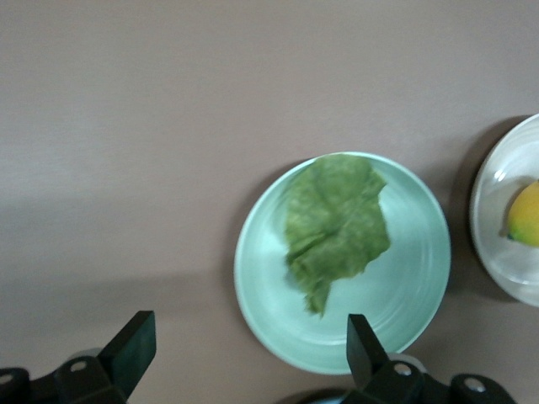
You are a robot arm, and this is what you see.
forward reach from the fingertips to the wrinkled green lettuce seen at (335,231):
12.5cm
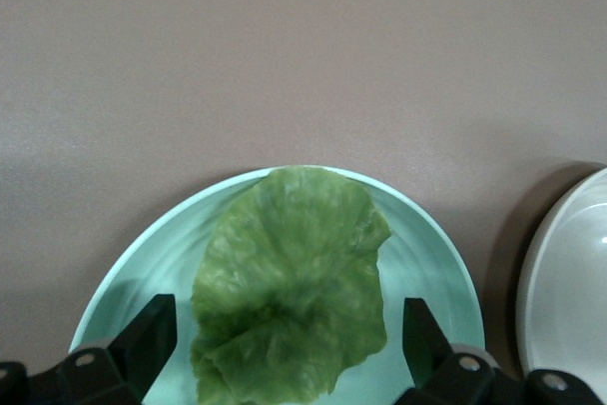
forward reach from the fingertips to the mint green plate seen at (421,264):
4.6cm
